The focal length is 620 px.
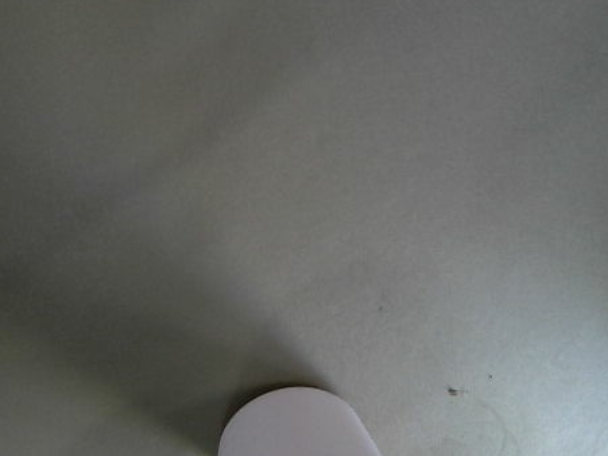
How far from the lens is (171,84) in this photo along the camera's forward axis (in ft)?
0.588

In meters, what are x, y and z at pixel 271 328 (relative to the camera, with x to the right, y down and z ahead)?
(-0.012, 0.036, 0.224)

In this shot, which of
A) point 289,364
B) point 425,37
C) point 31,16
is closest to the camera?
point 31,16

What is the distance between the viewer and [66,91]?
0.570ft

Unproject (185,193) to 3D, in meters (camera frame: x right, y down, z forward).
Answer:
(-0.037, -0.011, 0.194)

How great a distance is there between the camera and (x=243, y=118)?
0.188 m

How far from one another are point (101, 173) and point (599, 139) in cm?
16.5

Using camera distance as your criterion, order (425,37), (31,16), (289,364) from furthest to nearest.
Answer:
(289,364) > (425,37) > (31,16)

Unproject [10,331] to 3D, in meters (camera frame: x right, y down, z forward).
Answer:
(-0.098, 0.034, 0.202)

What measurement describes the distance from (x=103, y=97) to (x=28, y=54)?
22 mm

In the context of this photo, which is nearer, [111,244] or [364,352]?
[111,244]

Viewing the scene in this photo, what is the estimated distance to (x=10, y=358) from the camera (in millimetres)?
207

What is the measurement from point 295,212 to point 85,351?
88 mm

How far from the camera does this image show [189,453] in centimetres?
24.3

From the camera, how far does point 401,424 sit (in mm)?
259

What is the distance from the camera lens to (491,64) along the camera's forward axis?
7.80 inches

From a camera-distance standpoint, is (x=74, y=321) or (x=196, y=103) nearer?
(x=196, y=103)

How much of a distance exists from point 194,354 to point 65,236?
0.063 m

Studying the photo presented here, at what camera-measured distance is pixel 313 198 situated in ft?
0.673

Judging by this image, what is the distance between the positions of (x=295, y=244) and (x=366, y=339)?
0.051 metres

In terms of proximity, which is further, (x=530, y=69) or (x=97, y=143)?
(x=530, y=69)

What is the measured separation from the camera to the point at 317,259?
21.5 centimetres

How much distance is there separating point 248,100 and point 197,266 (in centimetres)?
5.8
